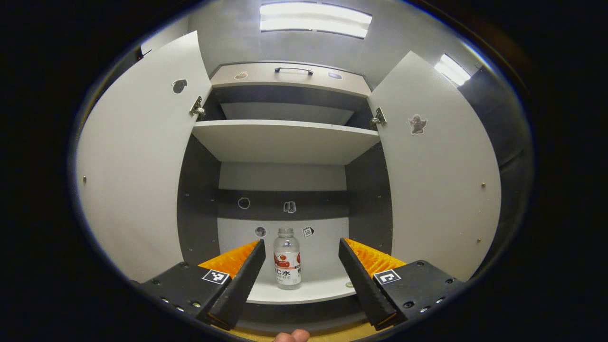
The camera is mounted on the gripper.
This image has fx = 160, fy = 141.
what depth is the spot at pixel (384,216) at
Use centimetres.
33.0 centimetres or so.
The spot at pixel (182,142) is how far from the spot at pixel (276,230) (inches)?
Estimated: 15.9 inches.
